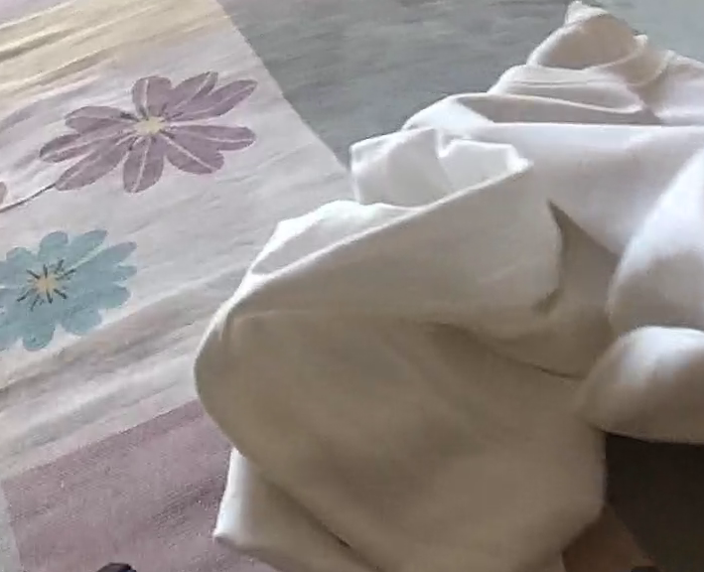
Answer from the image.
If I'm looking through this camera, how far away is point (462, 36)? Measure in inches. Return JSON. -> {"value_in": 16.3}
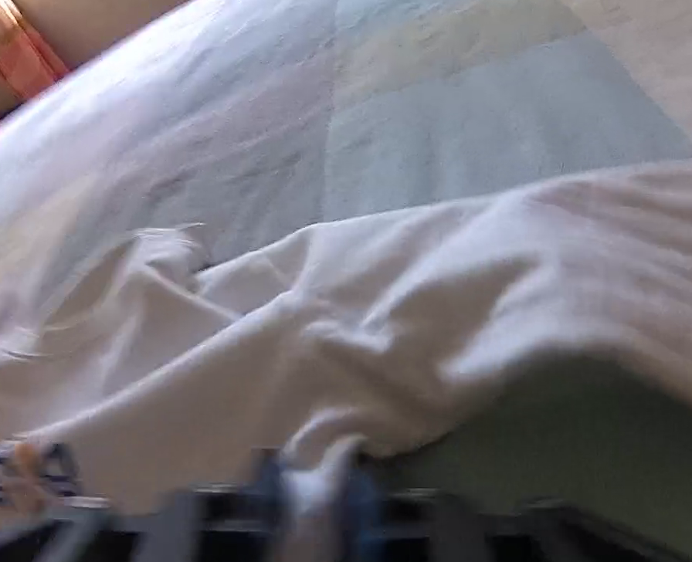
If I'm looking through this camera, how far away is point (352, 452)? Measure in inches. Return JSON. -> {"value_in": 6.0}
